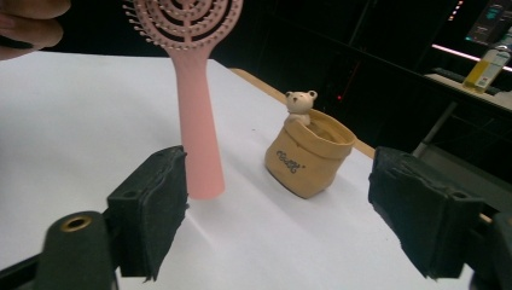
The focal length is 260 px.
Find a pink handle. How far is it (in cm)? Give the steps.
Pixel: (205, 177)
Edges: (190, 56), (207, 199)
Apparent size = √((207 − 190)² + (199 − 56)²) = 144 px
True size ≈ 10.3 cm
Distance = focal length × true size ÷ apparent size = 260 × 10.3 ÷ 144 = 18.6 cm
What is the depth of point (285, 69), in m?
1.809
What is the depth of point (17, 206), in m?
0.191
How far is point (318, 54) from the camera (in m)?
1.769
